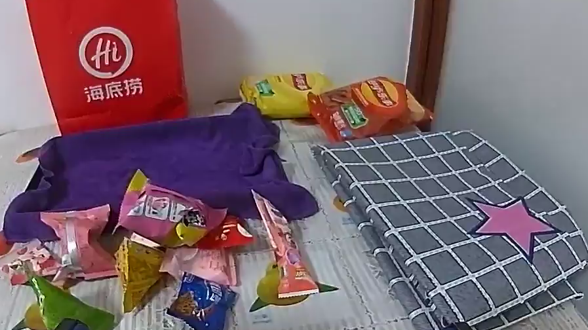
[request] Suppose the blue snack packet at (204, 304) is pushed on its left side, camera view. Does it slide toward the pink star at (510, 220)?
[reply] Yes.
[request] If some code reports x(the pink star at (510, 220)) > x(the orange packet at (295, 280)) for this photo, which way across the image, right or left, does its x-axis run?
[reply] Right.
[request] If you slide a sheet of paper up over the printed photo from its bottom edge, which of the orange packet at (295, 280) or the yellow packet at (280, 97) gets hidden first?
[reply] The orange packet.
